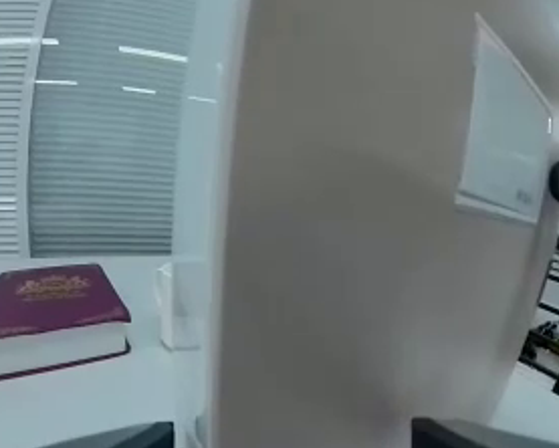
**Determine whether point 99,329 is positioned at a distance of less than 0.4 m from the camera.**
yes

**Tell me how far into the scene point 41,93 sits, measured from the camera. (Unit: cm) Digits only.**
67.5

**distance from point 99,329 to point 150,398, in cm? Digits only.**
9.2

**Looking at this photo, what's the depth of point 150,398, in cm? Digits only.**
23.1

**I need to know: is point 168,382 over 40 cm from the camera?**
no

